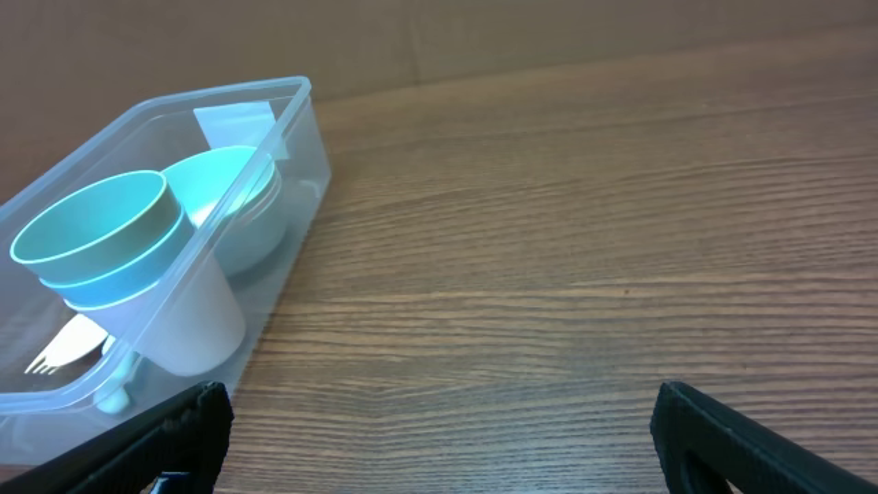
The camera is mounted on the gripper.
Is the container seen at 184,124 sitting left or right of the fingertips?
left
Please find the distance between the teal bowl seen at 132,276 and the gripper's fingertips. In inches, please. Leave out the unit.
7.9
The container seen at 184,124 is how far from the camera, in inches? Leave out the unit.
17.2
